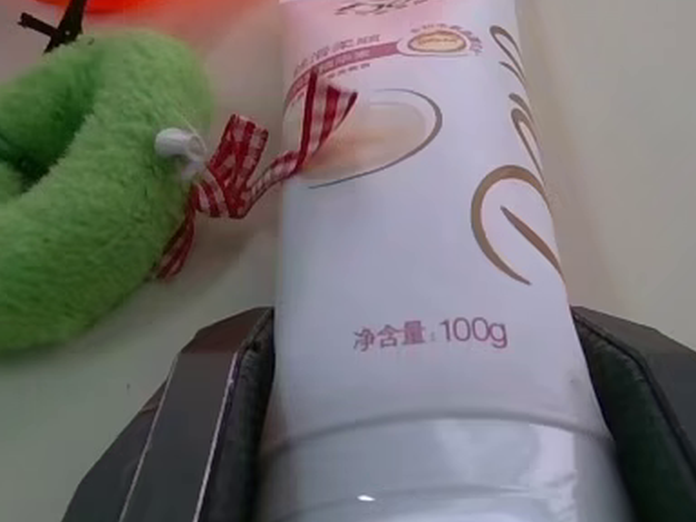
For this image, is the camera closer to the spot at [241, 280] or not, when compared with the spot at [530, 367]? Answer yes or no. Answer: no
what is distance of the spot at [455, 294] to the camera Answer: Depth: 3 inches.
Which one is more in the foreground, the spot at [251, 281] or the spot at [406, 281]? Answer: Should be the spot at [406, 281].
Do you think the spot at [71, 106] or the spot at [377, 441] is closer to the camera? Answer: The spot at [377, 441], by the look of it.
